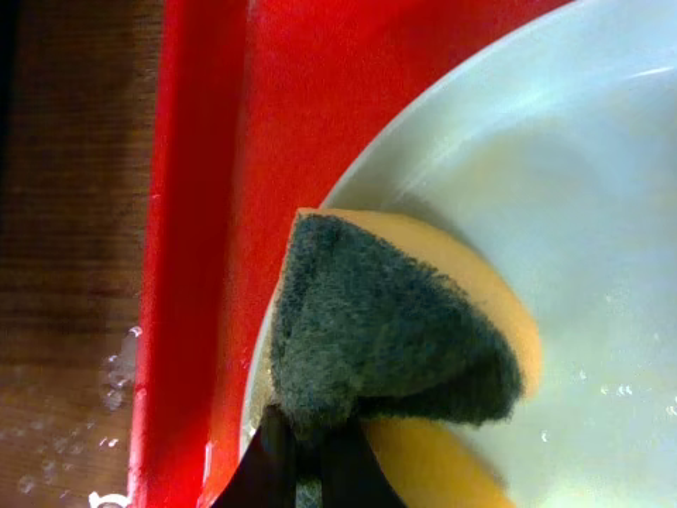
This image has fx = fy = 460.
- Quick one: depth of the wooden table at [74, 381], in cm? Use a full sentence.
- The camera is separated from the wooden table at [74, 381] by 12.5 cm.
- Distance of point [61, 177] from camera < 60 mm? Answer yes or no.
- no
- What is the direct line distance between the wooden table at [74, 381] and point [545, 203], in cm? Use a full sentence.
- A straight line from the wooden table at [74, 381] to point [545, 203] would be 13.0 cm long.
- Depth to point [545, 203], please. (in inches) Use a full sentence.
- Point [545, 203] appears at a camera distance of 3.9 in.
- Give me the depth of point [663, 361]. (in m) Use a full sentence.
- The z-distance from the camera to point [663, 361] is 0.097 m.
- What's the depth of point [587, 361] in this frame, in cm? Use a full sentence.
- The estimated depth of point [587, 361] from the camera is 9.9 cm.
